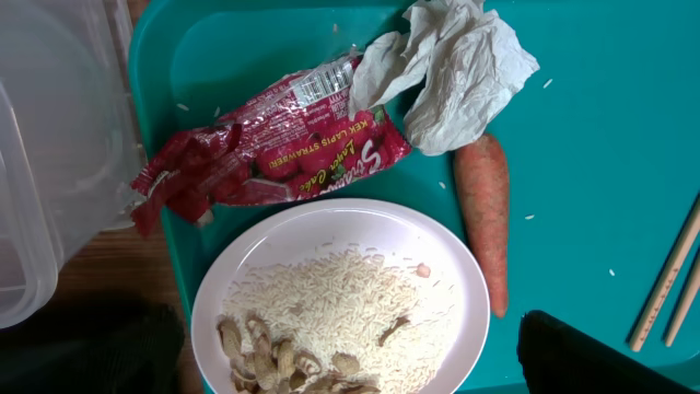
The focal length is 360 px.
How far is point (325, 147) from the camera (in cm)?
18.6
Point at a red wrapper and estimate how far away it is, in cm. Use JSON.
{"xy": [282, 151], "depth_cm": 18.2}
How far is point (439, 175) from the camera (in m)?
0.214
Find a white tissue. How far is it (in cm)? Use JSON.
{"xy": [461, 48], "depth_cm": 13.9}
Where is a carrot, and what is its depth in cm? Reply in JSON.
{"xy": [479, 158], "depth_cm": 18.9}
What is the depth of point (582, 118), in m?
0.212
